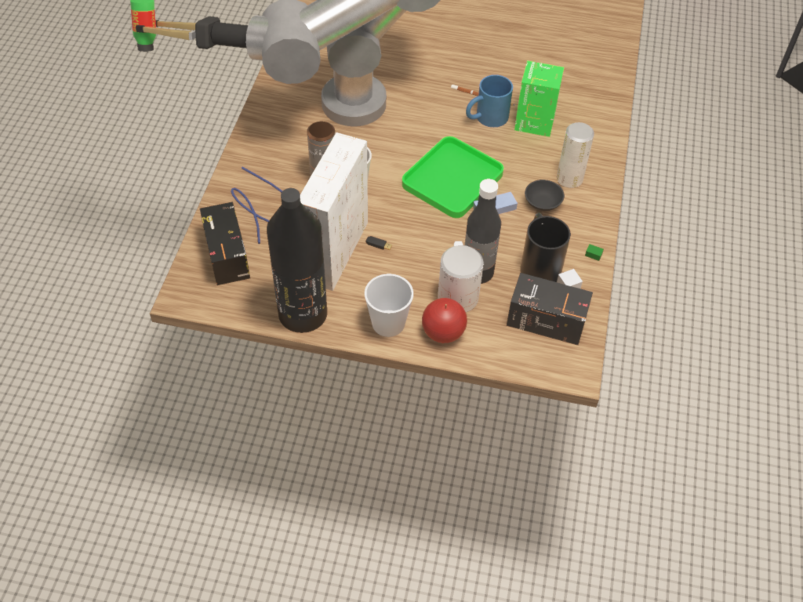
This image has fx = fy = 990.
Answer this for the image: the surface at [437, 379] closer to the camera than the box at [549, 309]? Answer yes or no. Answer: no
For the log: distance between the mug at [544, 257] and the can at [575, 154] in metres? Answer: 0.26
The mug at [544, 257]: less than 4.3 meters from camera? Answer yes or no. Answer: yes
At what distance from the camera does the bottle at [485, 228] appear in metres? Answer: 1.70
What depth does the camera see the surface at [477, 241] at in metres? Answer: 1.73
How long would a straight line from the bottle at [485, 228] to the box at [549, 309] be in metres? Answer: 0.18
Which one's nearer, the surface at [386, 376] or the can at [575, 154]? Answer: can at [575, 154]
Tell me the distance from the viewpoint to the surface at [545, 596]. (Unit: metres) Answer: 2.20
